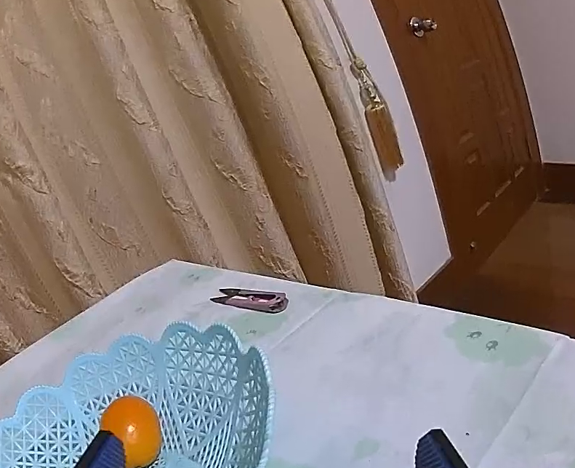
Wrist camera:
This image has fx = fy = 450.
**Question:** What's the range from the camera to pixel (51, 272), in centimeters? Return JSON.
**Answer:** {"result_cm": 65.8}

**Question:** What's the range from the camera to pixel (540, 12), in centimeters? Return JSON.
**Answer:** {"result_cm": 169.8}

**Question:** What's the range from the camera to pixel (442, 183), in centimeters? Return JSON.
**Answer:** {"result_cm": 148.0}

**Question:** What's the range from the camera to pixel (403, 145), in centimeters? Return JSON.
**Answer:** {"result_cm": 133.4}

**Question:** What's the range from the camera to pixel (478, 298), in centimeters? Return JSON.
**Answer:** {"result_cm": 152.6}

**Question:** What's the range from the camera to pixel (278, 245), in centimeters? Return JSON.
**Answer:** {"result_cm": 89.8}

